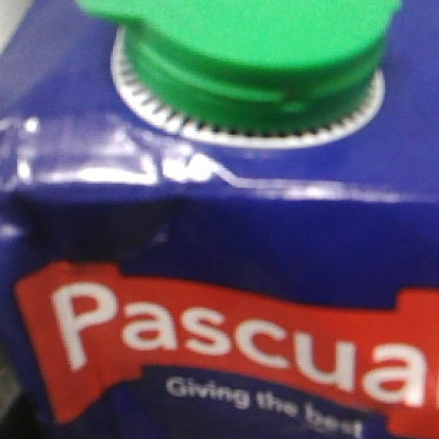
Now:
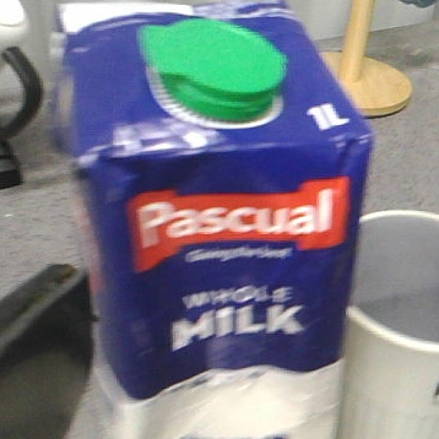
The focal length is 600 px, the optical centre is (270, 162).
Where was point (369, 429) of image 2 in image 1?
out of view
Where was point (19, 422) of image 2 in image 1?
on the gripper
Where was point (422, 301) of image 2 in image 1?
out of view
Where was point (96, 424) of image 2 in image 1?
out of view
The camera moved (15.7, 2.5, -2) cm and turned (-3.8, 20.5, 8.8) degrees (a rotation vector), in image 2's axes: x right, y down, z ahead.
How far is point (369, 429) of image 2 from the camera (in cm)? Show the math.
In image 1: out of view, so can't triangulate
Depth by eye: about 25.0 cm
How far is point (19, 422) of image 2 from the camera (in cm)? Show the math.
In image 1: it moves with the camera, so can't triangulate
Depth by eye: about 8.0 cm
